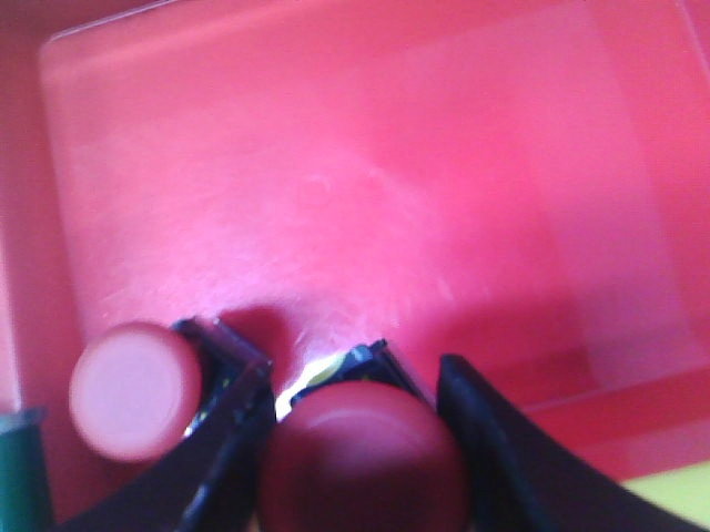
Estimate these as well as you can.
pixel (681,380) → pixel (212,318) length (m)	0.186
pixel (74,405) camera depth (m)	0.156
pixel (280,191) camera range (m)	0.237
estimated depth of pixel (276,313) (m)	0.230
pixel (614,348) depth (m)	0.213
which nearer pixel (681,380) vs pixel (342,21)	pixel (681,380)
pixel (74,405) to pixel (342,21) dist (m)	0.186
depth to pixel (212,318) (m)	0.232
